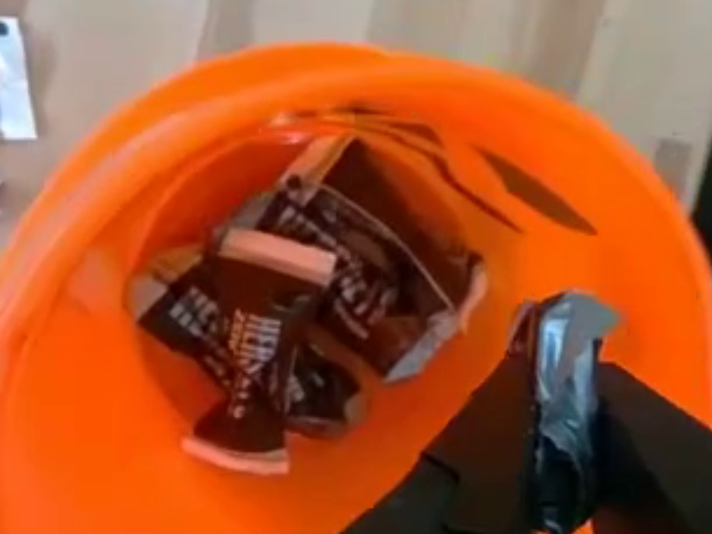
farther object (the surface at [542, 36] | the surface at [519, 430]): surface at [542, 36]
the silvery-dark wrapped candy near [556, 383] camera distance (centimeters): 9
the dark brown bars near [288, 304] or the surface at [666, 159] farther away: surface at [666, 159]
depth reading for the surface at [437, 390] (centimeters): 25
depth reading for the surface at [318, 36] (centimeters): 24
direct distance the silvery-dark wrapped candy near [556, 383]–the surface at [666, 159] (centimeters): 21
